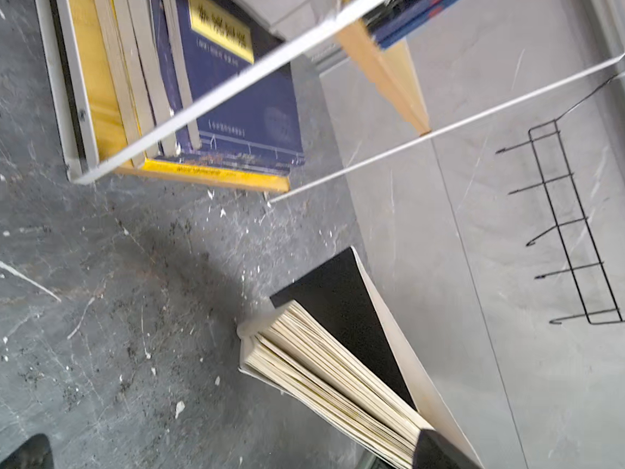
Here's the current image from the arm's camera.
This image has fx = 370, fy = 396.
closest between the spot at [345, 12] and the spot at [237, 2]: The spot at [345, 12]
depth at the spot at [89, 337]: 21.7 centimetres
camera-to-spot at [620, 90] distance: 73.0 centimetres
